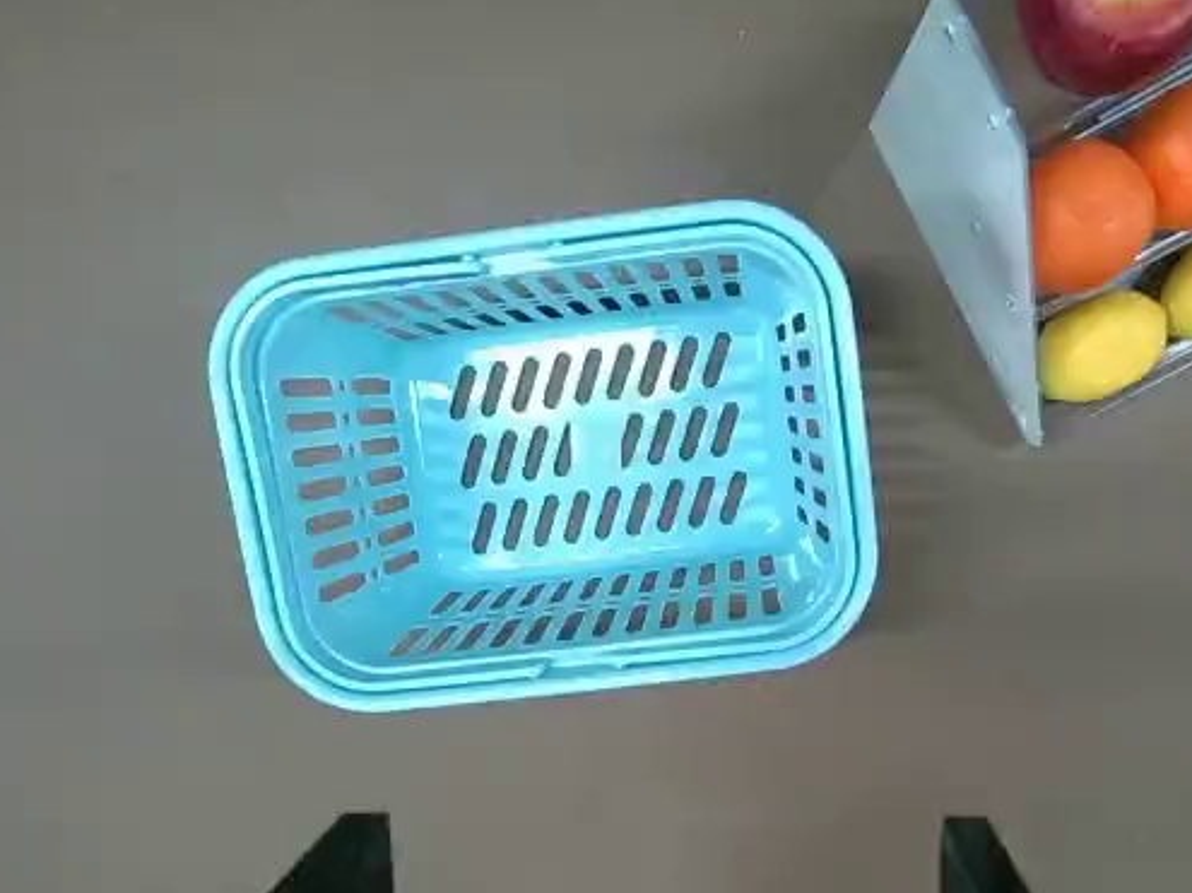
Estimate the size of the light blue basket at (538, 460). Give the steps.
Actual size ≈ 31.8 cm
Opposite edges: (234, 500), (863, 421)
Apparent size = √((863 − 234)² + (500 − 421)²) = 634 px
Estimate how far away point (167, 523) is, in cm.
65.8
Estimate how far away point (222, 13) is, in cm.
60.9
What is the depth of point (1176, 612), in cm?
65.0
